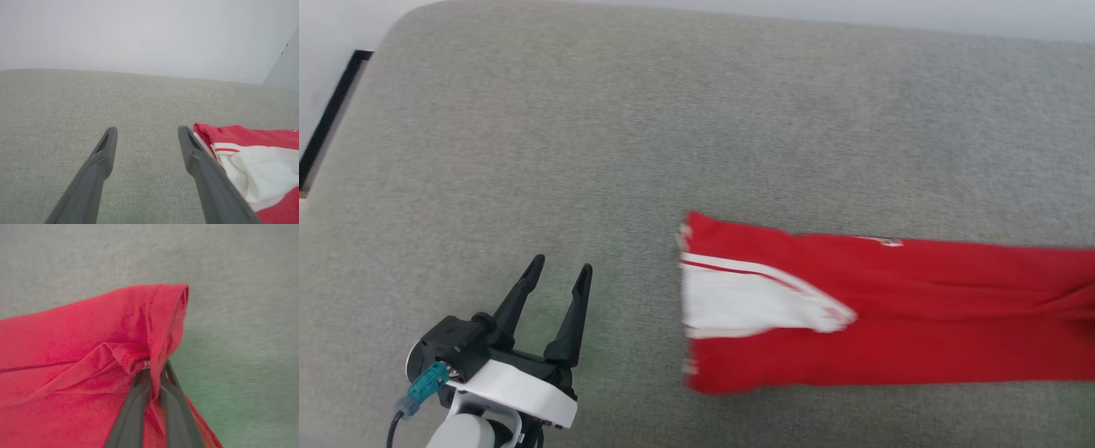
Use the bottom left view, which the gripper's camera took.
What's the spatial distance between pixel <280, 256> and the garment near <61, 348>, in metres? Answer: About 0.200 m, straight-line.
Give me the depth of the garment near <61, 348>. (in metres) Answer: Estimated at 0.132 m.
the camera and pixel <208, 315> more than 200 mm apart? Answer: no
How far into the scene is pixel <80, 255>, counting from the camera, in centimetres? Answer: 14.4 cm or so.
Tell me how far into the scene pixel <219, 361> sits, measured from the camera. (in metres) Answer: It's 0.122 m away.
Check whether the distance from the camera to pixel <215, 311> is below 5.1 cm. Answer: no
